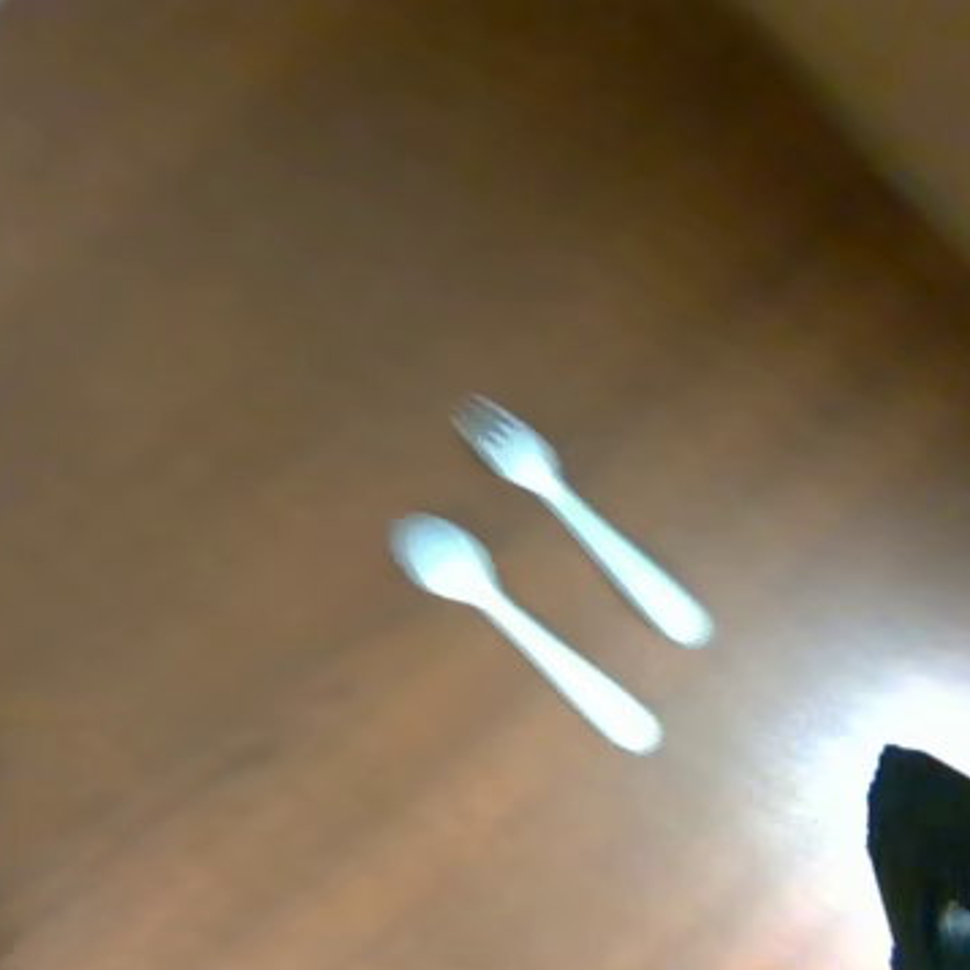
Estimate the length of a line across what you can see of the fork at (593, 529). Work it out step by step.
Real size ≈ 16.6 cm
Edges: (467, 403), (705, 641)
Apparent size = sqrt((705 - 467)^2 + (641 - 403)^2) = 337 px
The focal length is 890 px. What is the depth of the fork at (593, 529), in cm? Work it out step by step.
Distance from the camera = focal length * real size / apparent size = 890 * 16.6 / 337 = 43.8 cm
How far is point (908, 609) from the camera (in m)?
0.430
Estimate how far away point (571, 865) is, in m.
0.427
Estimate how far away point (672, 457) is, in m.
0.443
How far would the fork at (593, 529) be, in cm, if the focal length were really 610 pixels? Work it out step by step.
Distance from the camera = focal length * real size / apparent size = 610 * 16.6 / 337 = 30.0 cm
